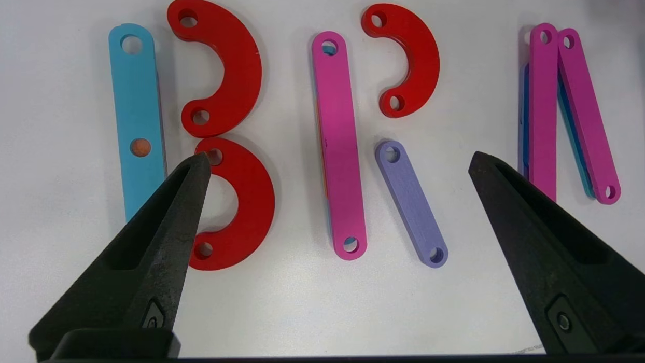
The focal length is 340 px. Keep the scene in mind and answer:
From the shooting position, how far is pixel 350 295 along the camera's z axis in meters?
0.209

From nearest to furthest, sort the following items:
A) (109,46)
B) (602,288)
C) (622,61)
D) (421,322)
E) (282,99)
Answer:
(602,288)
(109,46)
(282,99)
(421,322)
(622,61)

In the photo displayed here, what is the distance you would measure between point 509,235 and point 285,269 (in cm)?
13.1

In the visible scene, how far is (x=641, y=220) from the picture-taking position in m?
0.268

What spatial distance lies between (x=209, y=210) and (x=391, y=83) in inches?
5.28

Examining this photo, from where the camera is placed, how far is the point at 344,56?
193 mm

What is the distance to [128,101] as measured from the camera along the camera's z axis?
162mm

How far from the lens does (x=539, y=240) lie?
3.24 inches

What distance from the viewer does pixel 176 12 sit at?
16.7 centimetres

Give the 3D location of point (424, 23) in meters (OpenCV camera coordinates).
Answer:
(0.063, -0.098, 0.205)

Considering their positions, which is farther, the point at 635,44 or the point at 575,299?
the point at 635,44

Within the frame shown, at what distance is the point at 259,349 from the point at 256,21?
0.190 meters

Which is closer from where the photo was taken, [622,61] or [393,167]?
[393,167]

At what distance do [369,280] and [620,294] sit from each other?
0.500 ft

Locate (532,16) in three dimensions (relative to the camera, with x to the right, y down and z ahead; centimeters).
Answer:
(14.9, -11.7, 23.5)

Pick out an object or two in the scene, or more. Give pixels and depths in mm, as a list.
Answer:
- blue strip [136,122]: 163 mm
- red curve [410,55]: 207 mm
- pink strip [337,143]: 195 mm
- purple strip [410,199]: 209 mm

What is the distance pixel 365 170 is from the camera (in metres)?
0.208

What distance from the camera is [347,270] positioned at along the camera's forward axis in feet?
0.681
